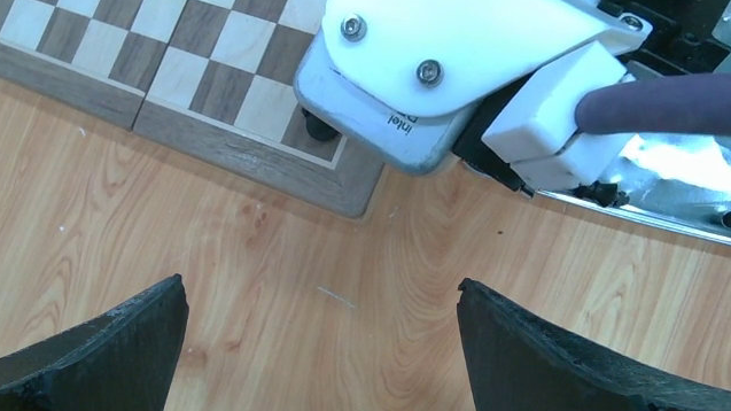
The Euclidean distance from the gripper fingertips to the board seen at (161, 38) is 21.2 centimetres.
